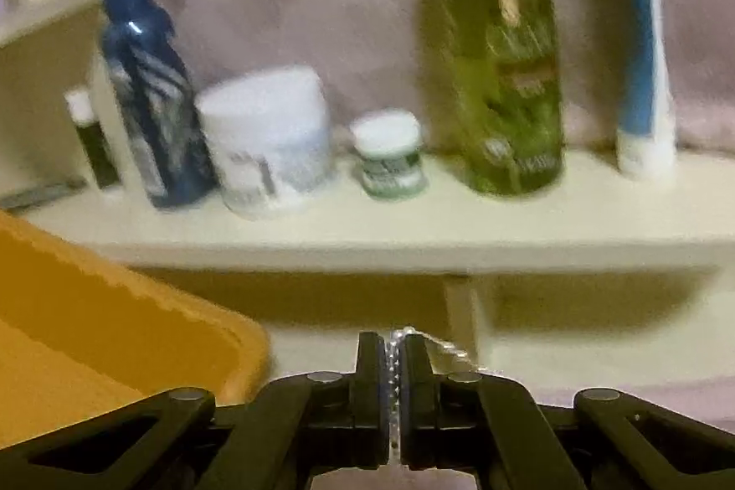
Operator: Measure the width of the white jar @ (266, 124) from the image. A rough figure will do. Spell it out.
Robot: Six centimetres
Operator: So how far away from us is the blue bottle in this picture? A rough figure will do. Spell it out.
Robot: Thirty centimetres
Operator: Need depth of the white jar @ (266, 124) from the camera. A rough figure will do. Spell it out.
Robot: Twenty-eight centimetres
